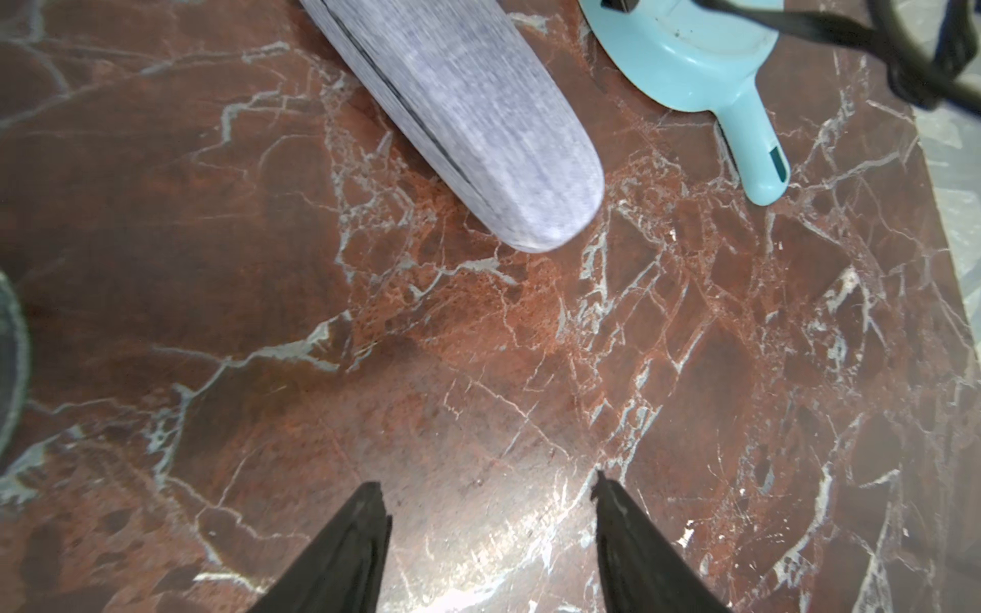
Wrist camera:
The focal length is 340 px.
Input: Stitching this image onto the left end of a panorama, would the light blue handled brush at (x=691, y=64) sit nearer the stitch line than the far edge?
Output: Yes.
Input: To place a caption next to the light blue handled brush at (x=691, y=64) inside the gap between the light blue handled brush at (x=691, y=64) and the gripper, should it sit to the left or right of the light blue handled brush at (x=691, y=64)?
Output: Left.
